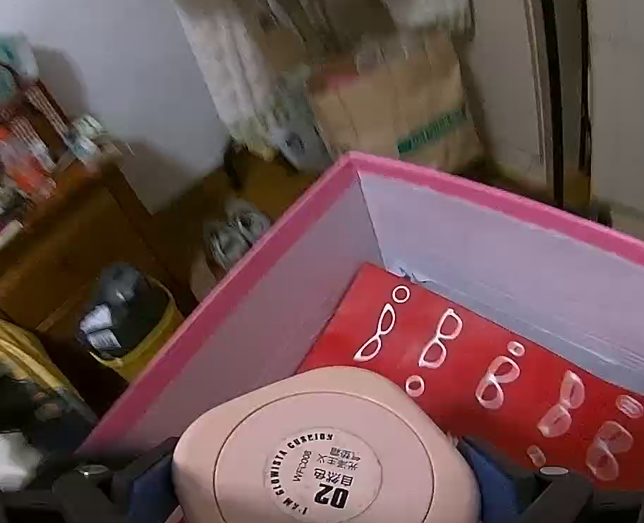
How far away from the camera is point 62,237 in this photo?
3.302ft

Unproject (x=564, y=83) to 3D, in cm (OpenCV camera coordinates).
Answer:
(56.2, -43.3, 109.5)

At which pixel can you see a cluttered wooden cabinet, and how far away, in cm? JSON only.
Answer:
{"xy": [44, 232], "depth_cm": 97.7}

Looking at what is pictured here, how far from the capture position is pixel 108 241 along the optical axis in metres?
1.08

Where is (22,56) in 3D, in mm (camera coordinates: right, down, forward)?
(-696, -506, 1030)

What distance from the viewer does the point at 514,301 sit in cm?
25.2

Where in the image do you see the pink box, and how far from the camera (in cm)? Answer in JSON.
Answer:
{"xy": [539, 261], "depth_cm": 22.3}

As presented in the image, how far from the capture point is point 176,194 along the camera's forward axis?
1581mm

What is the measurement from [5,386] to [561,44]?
1196 mm

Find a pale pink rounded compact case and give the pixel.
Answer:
[327,473]

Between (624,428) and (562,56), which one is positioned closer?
(624,428)

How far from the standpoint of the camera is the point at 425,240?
275 millimetres

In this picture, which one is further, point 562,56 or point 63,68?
point 63,68

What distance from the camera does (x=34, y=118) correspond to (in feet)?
3.40

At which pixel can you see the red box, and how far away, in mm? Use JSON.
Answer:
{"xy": [504, 381], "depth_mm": 252}

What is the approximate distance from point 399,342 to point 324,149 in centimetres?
101.7

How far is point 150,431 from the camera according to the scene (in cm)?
22.5

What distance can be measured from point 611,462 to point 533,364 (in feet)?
0.21

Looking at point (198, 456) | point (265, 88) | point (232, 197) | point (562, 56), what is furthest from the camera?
point (232, 197)

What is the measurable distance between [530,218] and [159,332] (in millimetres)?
923

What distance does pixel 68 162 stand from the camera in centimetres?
103.0
